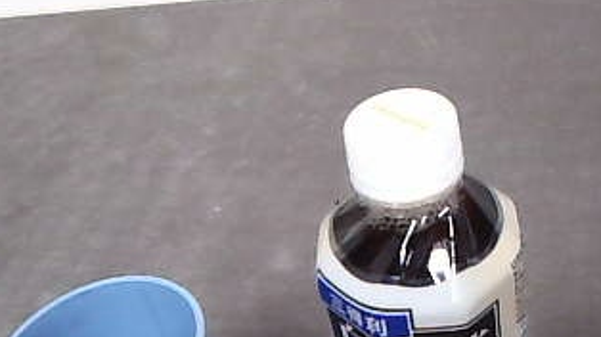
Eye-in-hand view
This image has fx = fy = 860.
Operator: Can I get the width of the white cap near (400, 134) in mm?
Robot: 28
